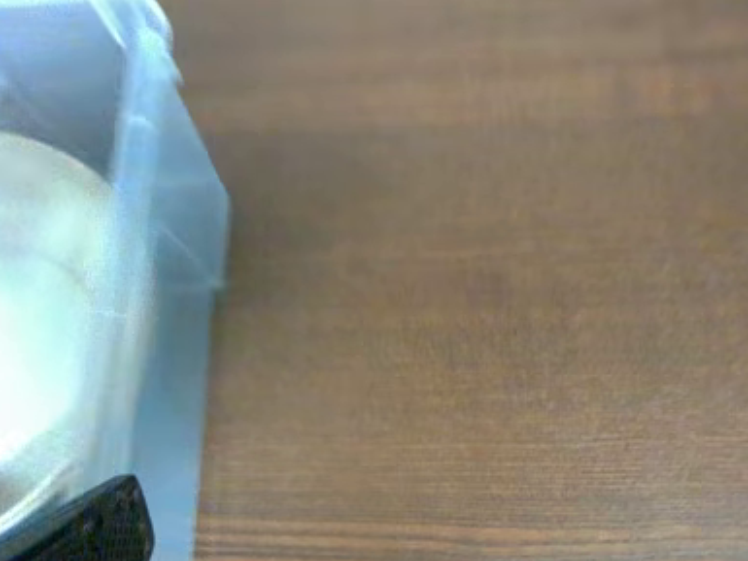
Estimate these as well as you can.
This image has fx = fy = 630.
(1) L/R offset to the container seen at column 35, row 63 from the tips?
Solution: 0.199m left.
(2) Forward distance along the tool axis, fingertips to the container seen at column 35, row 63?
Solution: About 0.240m.
